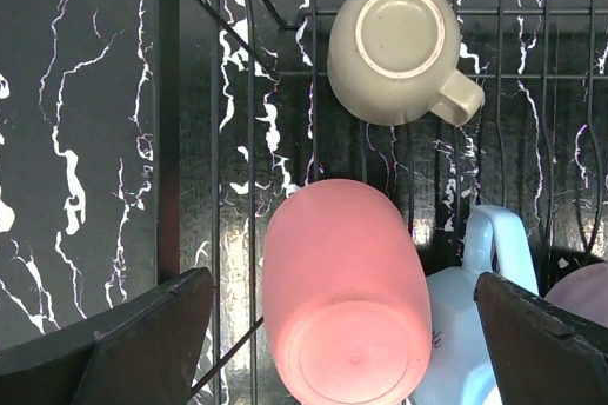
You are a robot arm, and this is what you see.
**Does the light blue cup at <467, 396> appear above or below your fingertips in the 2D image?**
below

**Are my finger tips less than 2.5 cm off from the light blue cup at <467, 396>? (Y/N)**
N

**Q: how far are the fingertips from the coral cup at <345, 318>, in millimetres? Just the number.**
12

